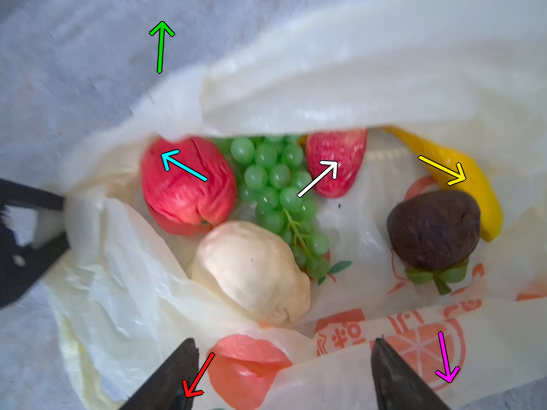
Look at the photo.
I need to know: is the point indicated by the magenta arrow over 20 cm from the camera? no
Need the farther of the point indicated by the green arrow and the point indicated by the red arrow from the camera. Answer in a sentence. The point indicated by the green arrow is further.
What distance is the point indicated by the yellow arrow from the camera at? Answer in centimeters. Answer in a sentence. It's about 18.3 cm away.
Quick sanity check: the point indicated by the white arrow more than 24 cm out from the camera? no
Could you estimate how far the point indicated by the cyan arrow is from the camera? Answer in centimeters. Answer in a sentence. It's roughly 16.6 cm from the lens.
